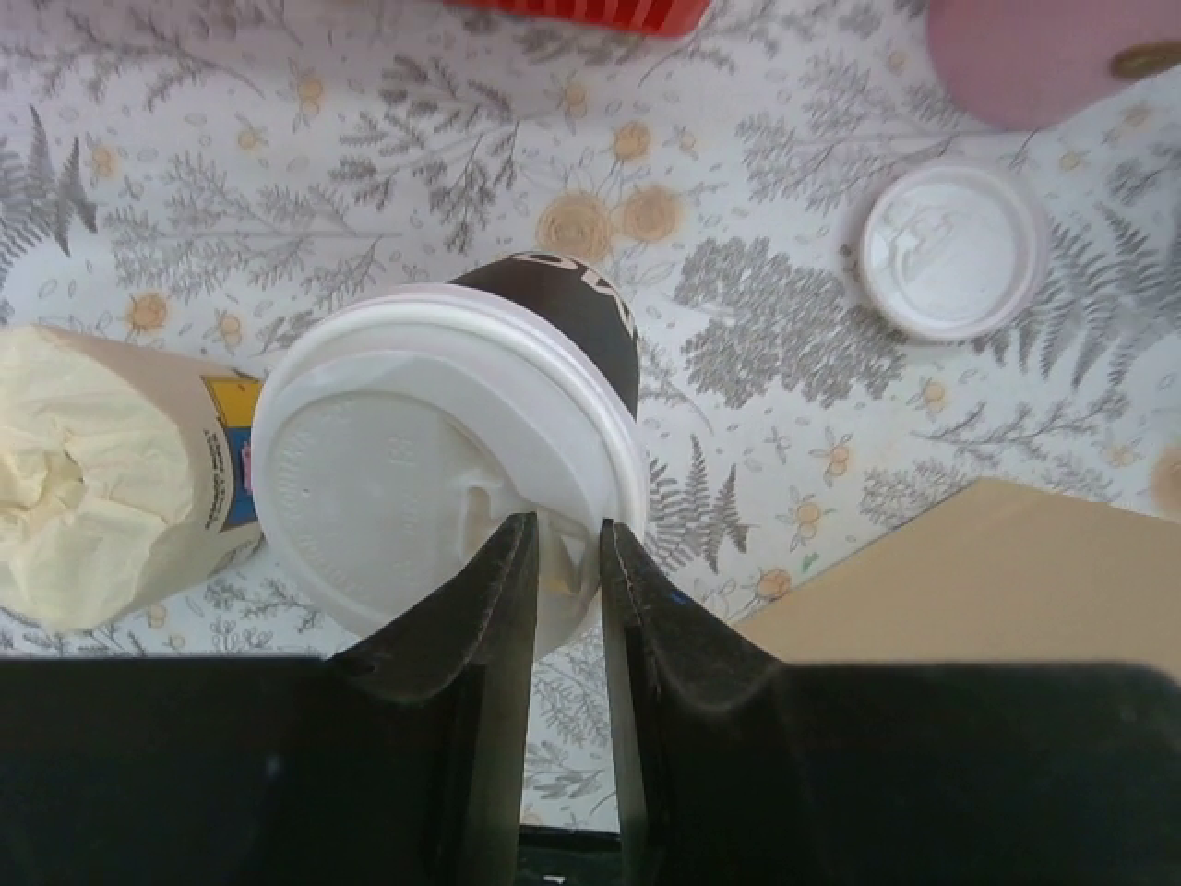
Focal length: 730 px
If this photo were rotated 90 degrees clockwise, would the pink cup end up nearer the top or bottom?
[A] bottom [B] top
A
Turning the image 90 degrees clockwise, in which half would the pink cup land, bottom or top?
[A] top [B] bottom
B
